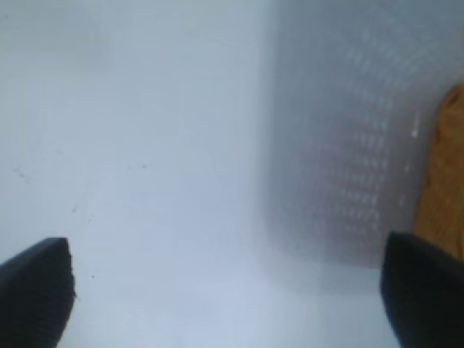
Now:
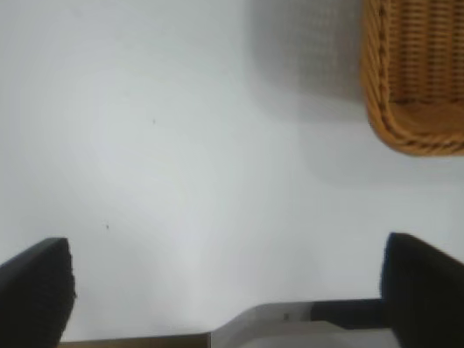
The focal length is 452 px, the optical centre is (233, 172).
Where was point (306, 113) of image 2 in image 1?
[330, 284]
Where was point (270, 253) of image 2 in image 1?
out of view
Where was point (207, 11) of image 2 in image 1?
[205, 169]
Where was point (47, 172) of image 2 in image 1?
out of view
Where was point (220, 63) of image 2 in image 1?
[219, 232]
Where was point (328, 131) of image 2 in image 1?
[355, 302]
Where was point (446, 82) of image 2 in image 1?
out of view
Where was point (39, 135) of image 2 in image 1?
out of view
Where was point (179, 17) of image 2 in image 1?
[163, 178]
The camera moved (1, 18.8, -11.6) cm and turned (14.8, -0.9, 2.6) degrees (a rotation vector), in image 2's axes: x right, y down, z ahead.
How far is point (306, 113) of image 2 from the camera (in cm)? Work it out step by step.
Same point in image 1: (330, 284)
Lens distortion: small
Without the rotation = (330, 284) rotated by (-14.8, 0.9, -2.6) degrees = (357, 415)
Parallax in y = 415 − 113 = 302 px
Pixels from centre = 415 − 172 = 243 px
Depth = (focal length × move down − pixels from centre × move ahead) ÷ parallax = (452 × 18.8 − 243 × (-11.6)) ÷ 302 = (8497.6 − (-2818.8)) ÷ 302 = 11316.4 ÷ 302 = 37.5 cm
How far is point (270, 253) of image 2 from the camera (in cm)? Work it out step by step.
Same point in image 1: out of view, so can't triangulate
Depth ≈ 38.5 cm
